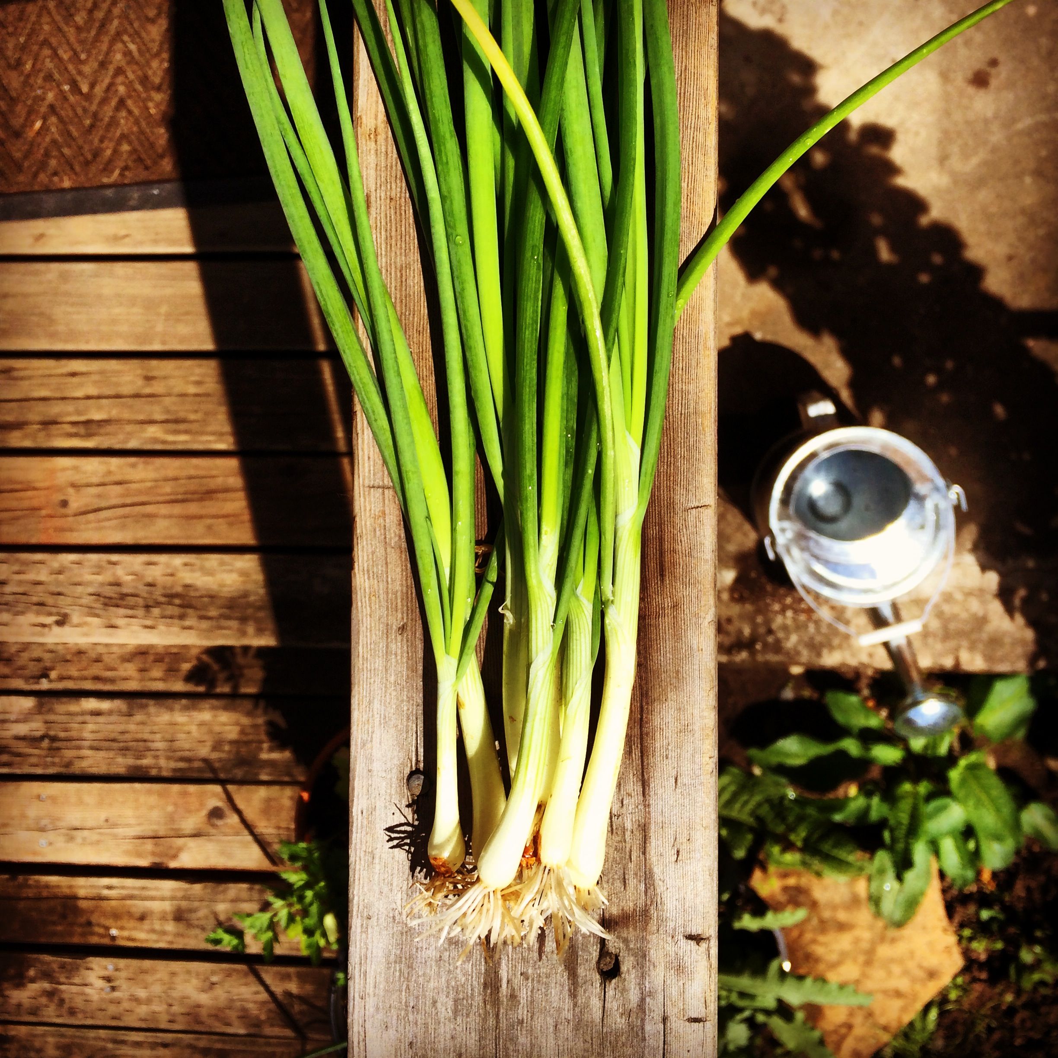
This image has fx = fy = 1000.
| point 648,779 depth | 34 in |
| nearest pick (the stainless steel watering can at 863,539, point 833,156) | the stainless steel watering can at 863,539 |
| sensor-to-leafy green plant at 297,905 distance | 40 in |
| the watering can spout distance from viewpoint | 42 in |
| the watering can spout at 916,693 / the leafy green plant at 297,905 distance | 27 in |
